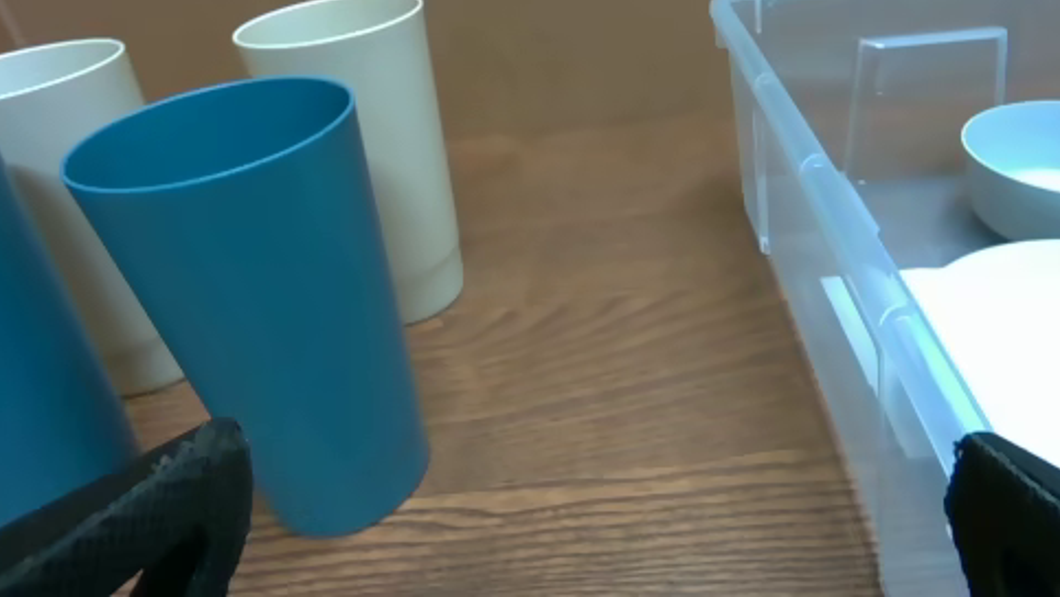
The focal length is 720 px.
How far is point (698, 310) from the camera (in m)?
0.384
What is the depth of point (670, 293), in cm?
40.1
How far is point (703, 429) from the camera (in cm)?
31.2
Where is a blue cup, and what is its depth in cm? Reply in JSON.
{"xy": [216, 181], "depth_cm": 19.9}
